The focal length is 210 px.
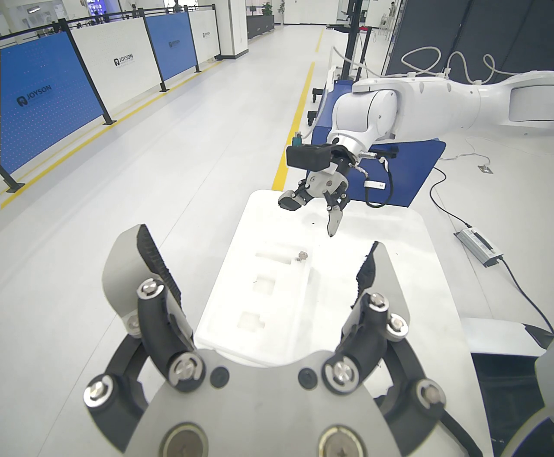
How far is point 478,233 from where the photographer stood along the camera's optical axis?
132.5cm

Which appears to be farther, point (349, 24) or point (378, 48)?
point (378, 48)

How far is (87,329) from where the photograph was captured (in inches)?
39.78

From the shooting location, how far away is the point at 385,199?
2.515 ft

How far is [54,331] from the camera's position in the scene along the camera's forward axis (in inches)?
39.27

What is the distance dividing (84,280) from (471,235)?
8.216 feet

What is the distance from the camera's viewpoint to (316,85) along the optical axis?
138.03 inches

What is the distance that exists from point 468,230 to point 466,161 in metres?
1.211

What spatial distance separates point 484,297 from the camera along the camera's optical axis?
3.627 feet

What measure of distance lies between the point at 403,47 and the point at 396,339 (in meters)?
4.437

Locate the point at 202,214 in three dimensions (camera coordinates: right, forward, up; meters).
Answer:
(-0.473, 1.555, 0.134)

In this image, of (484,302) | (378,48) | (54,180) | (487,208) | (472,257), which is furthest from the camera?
(378,48)

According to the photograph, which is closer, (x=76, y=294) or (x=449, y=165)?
(x=76, y=294)

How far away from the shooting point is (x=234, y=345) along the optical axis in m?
0.400

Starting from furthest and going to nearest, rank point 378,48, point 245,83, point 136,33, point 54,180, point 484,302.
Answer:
1. point 378,48
2. point 245,83
3. point 136,33
4. point 54,180
5. point 484,302

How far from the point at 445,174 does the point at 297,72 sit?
12.041 ft

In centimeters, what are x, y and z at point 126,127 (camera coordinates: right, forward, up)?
(-184.1, 265.1, 140.4)

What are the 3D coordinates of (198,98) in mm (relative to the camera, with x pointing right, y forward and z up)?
(-1081, 3271, 2181)

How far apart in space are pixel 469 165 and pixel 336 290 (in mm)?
2524

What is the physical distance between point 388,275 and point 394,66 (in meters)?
4.427

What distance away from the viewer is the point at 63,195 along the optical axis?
68.74 inches

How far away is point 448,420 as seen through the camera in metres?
0.321
